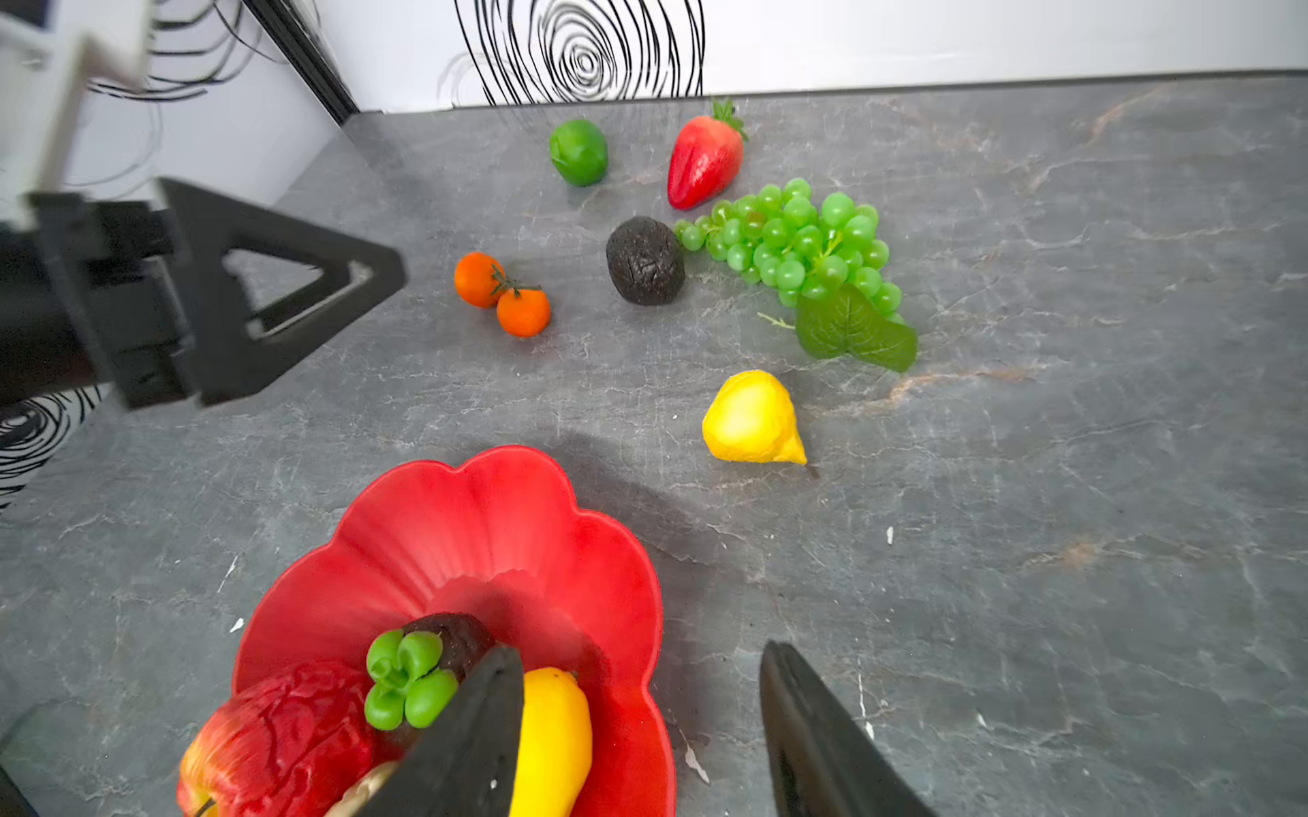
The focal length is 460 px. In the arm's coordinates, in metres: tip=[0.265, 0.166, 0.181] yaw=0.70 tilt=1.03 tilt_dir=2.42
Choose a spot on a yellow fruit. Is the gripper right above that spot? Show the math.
Yellow fruit: at (751, 432)
Spot straight below the gripper: (716, 687)
Offset right in the image: about 0.035 m
Offset up in the image: about 0.112 m
Image right, in the arm's axes = (cos(yaw), sin(yaw)) = (cos(0.70), sin(0.70)) = (0.765, 0.644)
Image up, in the arm's axes = (-sin(yaw), cos(yaw)) = (-0.644, 0.765)
Move = offset right * image right + offset up * image up = 0.035 * (0.765, 0.644) + 0.112 * (-0.644, 0.765) = (-0.045, 0.108) m
Target = tip + move = (0.265, 0.166) + (-0.045, 0.108) = (0.220, 0.274) m
Length of the move = sqrt((-0.045)^2 + 0.108^2) = 0.117 m
Lined up (within 0.02 m)? 0.117 >= 0.02, so no
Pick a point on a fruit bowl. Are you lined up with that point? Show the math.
Fruit bowl: at (479, 540)
Spot straight below the gripper: (716, 687)
Offset right in the image: about -0.143 m
Offset up in the image: about 0.080 m
Image right, in the arm's axes = (cos(yaw), sin(yaw)) = (cos(0.70), sin(0.70)) = (0.765, 0.644)
Image up, in the arm's axes = (-sin(yaw), cos(yaw)) = (-0.644, 0.765)
Move = offset right * image right + offset up * image up = -0.143 * (0.765, 0.644) + 0.080 * (-0.644, 0.765) = (-0.161, -0.031) m
Target = tip + move = (0.265, 0.166) + (-0.161, -0.031) = (0.104, 0.135) m
Length of the move = sqrt((-0.161)^2 + (-0.031)^2) = 0.164 m
Lined up (within 0.02 m)? 0.164 >= 0.02, so no
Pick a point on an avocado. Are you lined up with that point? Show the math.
Avocado: at (647, 270)
Spot straight below the gripper: (716, 687)
Offset right in the image: about -0.020 m
Offset up in the image: about 0.240 m
Image right, in the arm's axes = (cos(yaw), sin(yaw)) = (cos(0.70), sin(0.70)) = (0.765, 0.644)
Image up, in the arm's axes = (-sin(yaw), cos(yaw)) = (-0.644, 0.765)
Move = offset right * image right + offset up * image up = -0.020 * (0.765, 0.644) + 0.240 * (-0.644, 0.765) = (-0.170, 0.171) m
Target = tip + move = (0.265, 0.166) + (-0.170, 0.171) = (0.095, 0.337) m
Length of the move = sqrt((-0.170)^2 + 0.171^2) = 0.241 m
Lined up (within 0.02 m)? 0.241 >= 0.02, so no
